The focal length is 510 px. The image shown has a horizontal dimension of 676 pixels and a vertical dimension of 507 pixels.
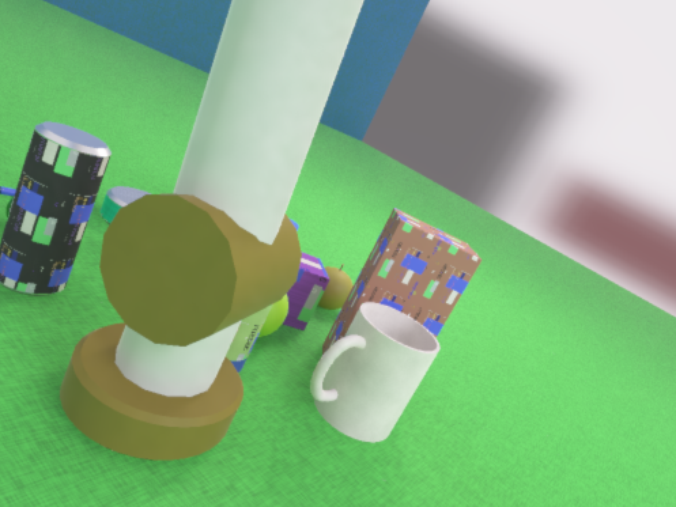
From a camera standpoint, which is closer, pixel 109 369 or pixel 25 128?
pixel 109 369

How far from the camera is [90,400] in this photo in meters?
0.31

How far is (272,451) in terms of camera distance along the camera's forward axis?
38.2cm

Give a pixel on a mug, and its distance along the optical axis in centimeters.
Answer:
(373, 371), 42.8 centimeters

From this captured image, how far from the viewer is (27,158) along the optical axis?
402 mm

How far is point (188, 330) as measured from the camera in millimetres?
298

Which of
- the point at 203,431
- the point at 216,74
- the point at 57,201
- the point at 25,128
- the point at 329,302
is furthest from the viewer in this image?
the point at 25,128

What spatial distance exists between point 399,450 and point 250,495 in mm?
169

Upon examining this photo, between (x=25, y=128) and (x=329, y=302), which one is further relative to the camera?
(x=25, y=128)

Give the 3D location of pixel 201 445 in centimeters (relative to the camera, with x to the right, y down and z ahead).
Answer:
(-9.0, 12.8, 33.9)

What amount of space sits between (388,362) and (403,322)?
7.9 centimetres

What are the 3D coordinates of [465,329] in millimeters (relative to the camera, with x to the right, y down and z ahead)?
(233, 139, 907)

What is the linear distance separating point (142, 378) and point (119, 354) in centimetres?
2.5

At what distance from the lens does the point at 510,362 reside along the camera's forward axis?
0.85 m

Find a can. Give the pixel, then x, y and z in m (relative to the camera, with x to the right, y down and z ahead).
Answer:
[51, 210], at (-0.218, -0.033, 0.407)

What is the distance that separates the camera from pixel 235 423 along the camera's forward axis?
0.40 metres

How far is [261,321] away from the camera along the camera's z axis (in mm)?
444

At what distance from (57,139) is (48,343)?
15.0cm

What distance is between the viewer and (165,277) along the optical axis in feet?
0.98
